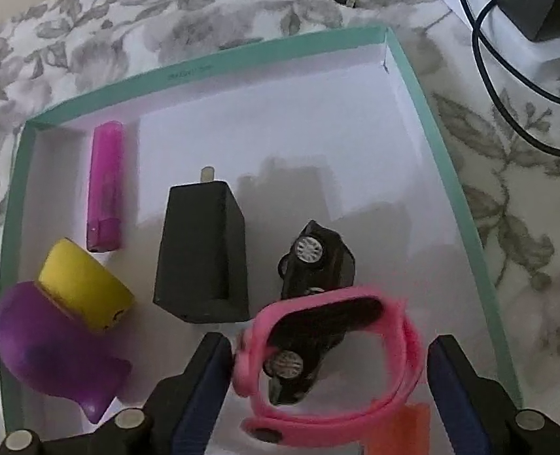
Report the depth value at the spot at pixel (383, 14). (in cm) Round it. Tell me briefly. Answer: Approximately 24 centimeters.
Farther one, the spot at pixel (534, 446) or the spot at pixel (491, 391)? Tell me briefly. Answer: The spot at pixel (491, 391) lies farther out.
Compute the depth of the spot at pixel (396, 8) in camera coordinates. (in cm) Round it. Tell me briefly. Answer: The spot at pixel (396, 8) sits about 24 centimeters away.
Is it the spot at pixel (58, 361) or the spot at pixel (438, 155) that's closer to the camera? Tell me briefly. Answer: The spot at pixel (58, 361) is in front.
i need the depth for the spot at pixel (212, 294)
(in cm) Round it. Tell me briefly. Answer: Looks like 14 centimeters.
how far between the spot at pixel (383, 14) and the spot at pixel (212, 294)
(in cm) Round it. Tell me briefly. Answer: Around 22 centimeters.
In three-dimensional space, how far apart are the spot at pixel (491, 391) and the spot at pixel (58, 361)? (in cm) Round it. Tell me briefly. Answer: Approximately 15 centimeters.
